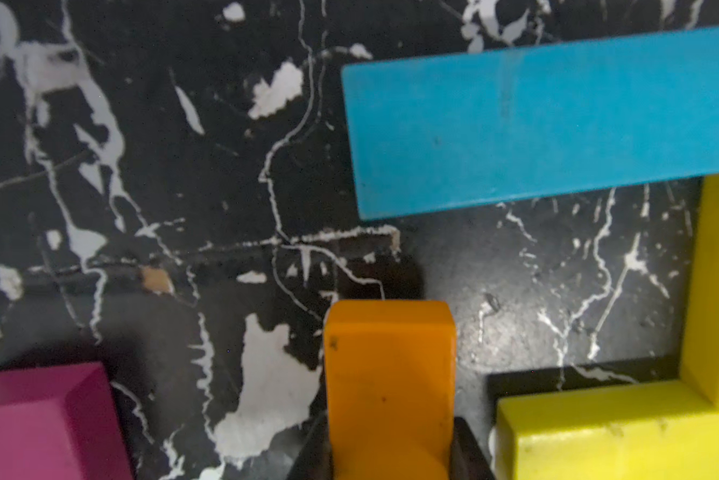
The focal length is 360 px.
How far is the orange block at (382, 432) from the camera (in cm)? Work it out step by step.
Physical size ~ 2.7 cm
Endpoints: (329, 432), (452, 432)
Apparent size = 452 - 329 = 123 px
Depth = focal length * physical size / apparent size = 360 * 2.7 / 123 = 7.9 cm
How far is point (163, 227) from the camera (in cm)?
8.7
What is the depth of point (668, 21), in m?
0.09
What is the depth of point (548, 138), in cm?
7.5
